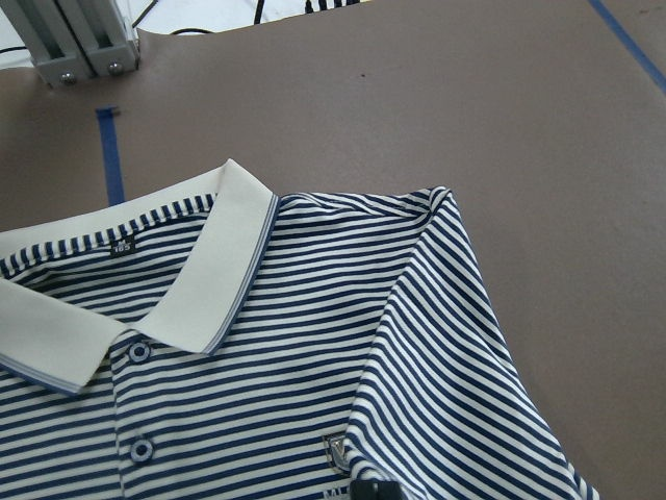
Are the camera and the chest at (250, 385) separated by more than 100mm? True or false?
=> true
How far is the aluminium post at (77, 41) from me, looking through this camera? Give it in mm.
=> 322mm
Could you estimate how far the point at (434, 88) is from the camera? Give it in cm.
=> 35.5cm
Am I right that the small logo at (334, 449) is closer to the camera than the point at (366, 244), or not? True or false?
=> true
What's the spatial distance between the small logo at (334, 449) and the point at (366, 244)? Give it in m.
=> 0.117m
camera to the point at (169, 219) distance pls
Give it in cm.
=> 28.5cm
